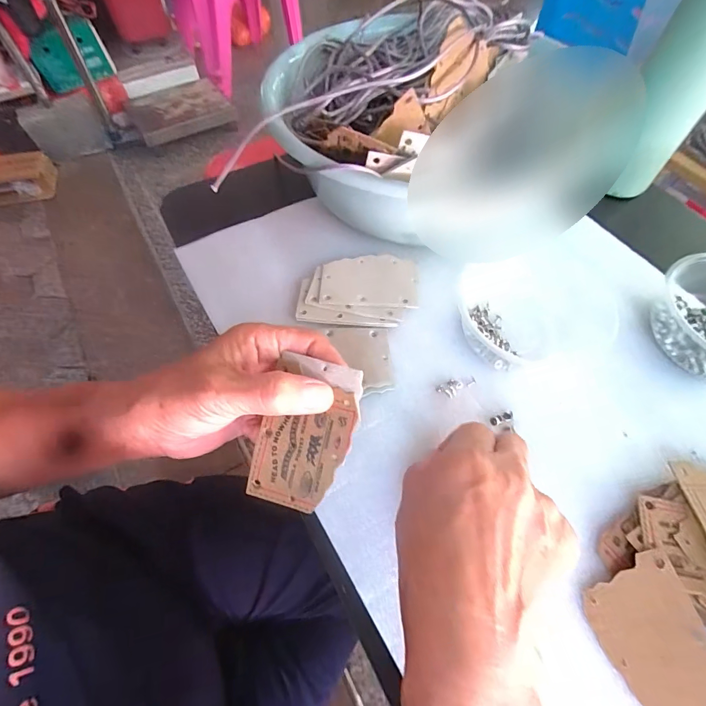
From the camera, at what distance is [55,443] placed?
9.38 inches

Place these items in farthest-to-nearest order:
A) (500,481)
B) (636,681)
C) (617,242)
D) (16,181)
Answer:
(16,181)
(617,242)
(636,681)
(500,481)

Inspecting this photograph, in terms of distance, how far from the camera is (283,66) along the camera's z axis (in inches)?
15.08

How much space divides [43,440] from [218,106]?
6.267 ft

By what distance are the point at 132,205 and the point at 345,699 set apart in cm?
172.3

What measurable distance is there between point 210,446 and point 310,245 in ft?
0.69

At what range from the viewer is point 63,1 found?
5.140 ft

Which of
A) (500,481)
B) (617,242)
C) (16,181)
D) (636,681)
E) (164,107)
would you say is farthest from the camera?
(164,107)

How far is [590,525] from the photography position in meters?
0.25

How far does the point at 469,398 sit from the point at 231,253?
0.25 m

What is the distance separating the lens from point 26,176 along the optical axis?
152.4 centimetres

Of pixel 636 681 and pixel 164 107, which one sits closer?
pixel 636 681

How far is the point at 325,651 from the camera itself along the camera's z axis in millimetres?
377

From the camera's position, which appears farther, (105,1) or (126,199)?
(105,1)

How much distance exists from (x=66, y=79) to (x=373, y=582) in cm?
220.2

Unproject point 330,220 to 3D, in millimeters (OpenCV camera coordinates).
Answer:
(-22, -129, 378)

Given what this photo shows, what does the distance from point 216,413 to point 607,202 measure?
1.517 feet

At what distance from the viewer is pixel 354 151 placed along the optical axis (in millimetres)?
289

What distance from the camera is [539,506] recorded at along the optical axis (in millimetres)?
186

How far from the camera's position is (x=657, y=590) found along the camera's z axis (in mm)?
221

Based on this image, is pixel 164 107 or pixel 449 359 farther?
pixel 164 107

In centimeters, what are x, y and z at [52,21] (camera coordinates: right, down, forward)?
(-111.0, -122.2, 143.1)

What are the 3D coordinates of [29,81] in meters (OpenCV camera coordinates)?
(-1.264, -1.060, 1.516)
